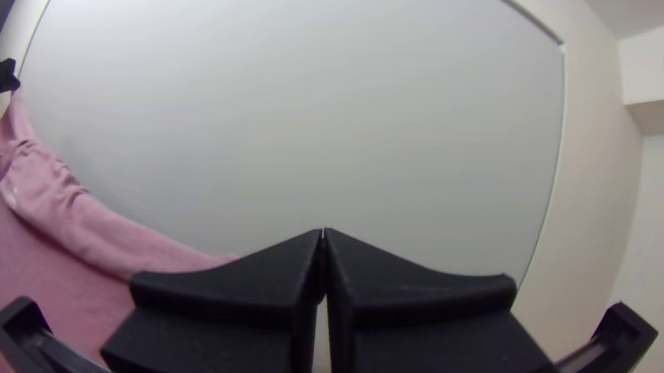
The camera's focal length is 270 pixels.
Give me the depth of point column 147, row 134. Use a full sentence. Looking through the camera, point column 147, row 134 is about 495 millimetres away.
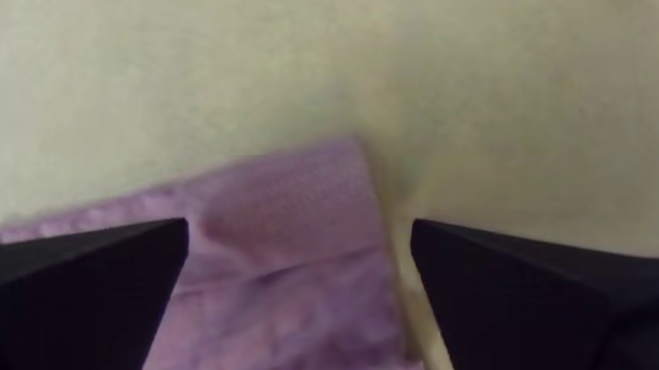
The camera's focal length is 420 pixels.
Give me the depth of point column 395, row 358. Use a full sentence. Looking through the camera, point column 395, row 358 is about 125 millimetres away.
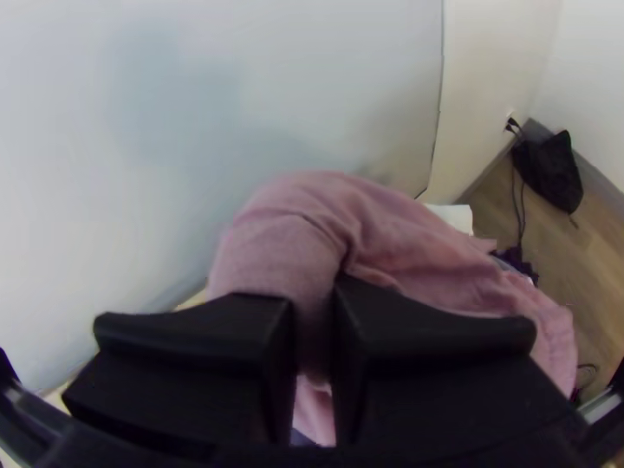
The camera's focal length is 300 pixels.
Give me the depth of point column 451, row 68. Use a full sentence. Looking through the camera, point column 451, row 68 is about 453 millimetres away.
